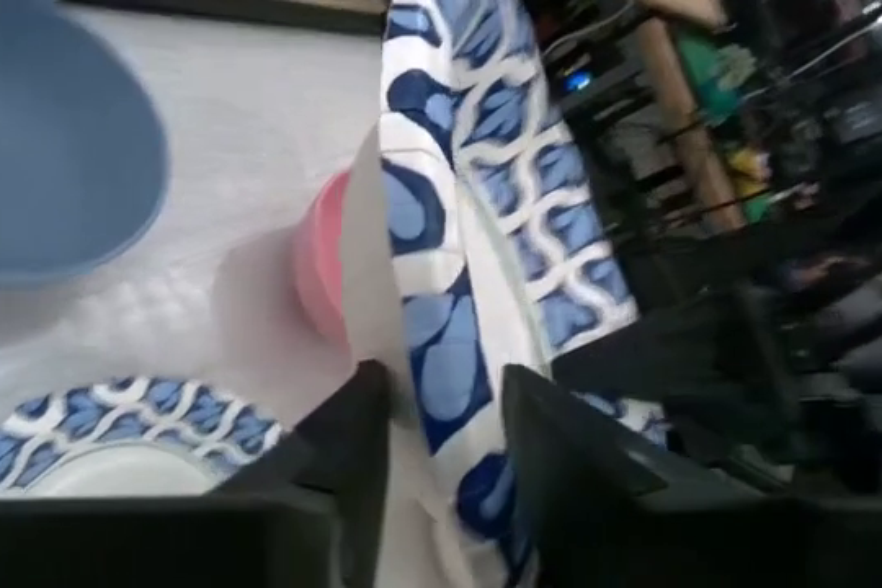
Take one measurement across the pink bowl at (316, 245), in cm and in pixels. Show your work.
Actual size: about 10.1 cm
Opposite edges: (318, 331), (321, 189)
Size in the image = sqrt((321 - 318)^2 + (331 - 189)^2) = 142 px
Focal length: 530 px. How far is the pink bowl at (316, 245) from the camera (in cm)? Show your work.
Depth = focal length * actual size / size in the image = 530 * 10.1 / 142 = 37.7 cm
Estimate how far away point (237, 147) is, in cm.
42.9
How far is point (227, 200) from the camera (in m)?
0.408
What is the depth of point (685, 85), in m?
1.989
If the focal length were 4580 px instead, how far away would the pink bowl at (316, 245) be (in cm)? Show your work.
Depth = focal length * actual size / size in the image = 4580 * 10.1 / 142 = 325.8 cm
